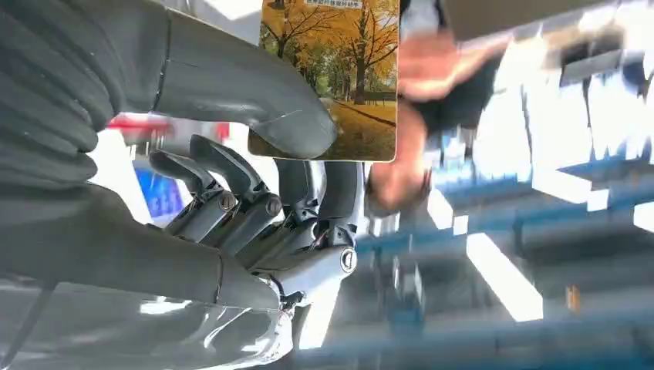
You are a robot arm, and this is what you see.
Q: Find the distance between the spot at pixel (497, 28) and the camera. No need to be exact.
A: about 275 millimetres
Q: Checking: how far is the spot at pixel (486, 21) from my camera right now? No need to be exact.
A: about 280 millimetres
